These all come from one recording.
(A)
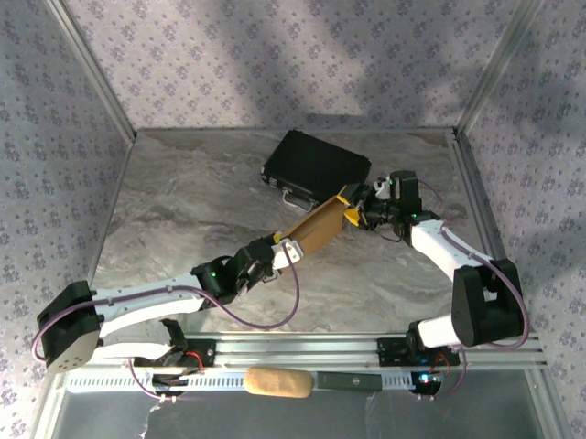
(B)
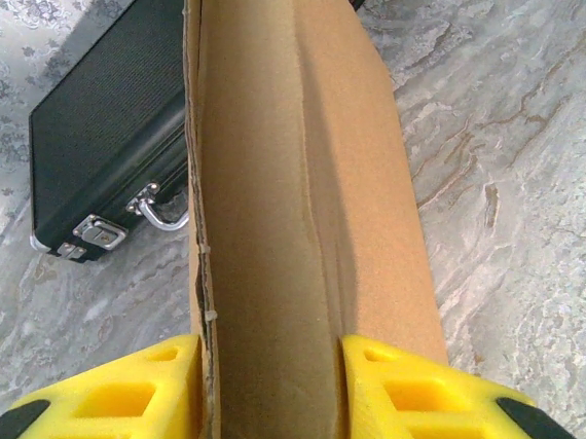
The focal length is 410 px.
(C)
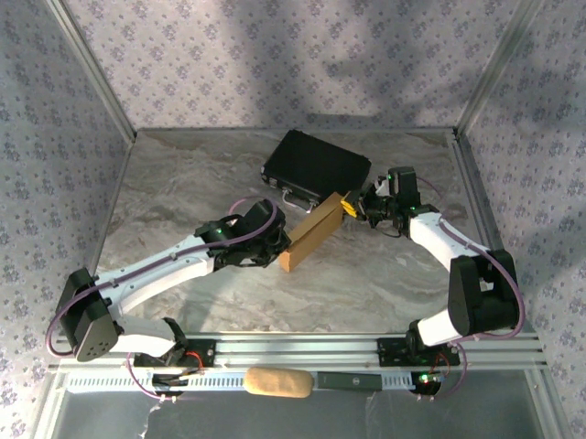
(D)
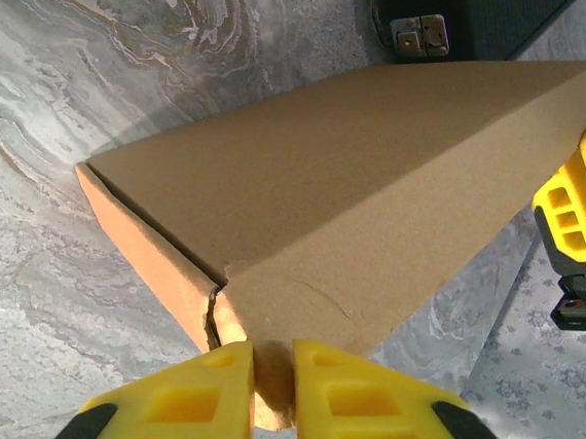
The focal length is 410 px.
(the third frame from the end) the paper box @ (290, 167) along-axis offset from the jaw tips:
0.031 m
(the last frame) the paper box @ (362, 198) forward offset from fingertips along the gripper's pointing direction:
0.028 m
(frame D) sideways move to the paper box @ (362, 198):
right by 0.024 m
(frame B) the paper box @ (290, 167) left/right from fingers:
right by 0.005 m
